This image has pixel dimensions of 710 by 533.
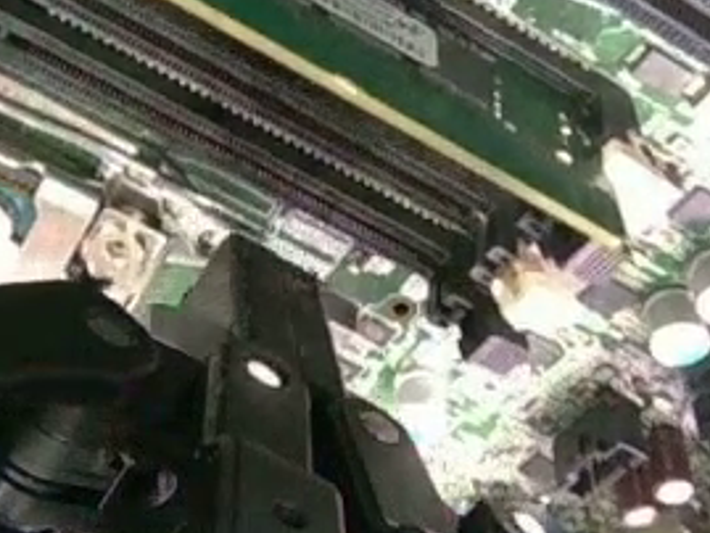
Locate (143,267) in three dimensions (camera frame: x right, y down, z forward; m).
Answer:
(-0.034, 0.000, 0.164)

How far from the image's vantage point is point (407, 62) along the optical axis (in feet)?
0.398

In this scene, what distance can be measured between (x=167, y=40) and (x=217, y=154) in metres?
0.018

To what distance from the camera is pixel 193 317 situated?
13.3cm

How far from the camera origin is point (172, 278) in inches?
6.59

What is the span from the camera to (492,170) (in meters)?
0.116

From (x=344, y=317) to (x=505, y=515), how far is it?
5.7 cm

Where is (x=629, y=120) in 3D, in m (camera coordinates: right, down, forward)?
(0.034, -0.018, 0.140)

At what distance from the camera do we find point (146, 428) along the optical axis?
109 mm

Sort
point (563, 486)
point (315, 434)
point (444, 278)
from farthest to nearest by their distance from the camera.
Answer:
point (563, 486) → point (444, 278) → point (315, 434)

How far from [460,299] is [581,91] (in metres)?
0.032

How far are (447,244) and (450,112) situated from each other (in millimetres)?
42

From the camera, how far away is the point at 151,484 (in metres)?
0.108

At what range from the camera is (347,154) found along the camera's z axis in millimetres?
149

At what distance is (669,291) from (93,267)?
0.289 feet

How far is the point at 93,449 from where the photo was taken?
10.4 centimetres

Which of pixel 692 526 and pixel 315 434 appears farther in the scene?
pixel 692 526

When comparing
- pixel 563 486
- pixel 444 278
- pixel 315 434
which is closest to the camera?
pixel 315 434

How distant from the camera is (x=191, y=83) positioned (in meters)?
0.147

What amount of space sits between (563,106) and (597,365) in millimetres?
55

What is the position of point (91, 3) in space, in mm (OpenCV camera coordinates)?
(-35, -35, 139)

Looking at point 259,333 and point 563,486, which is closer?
point 259,333

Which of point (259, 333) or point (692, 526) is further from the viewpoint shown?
point (692, 526)
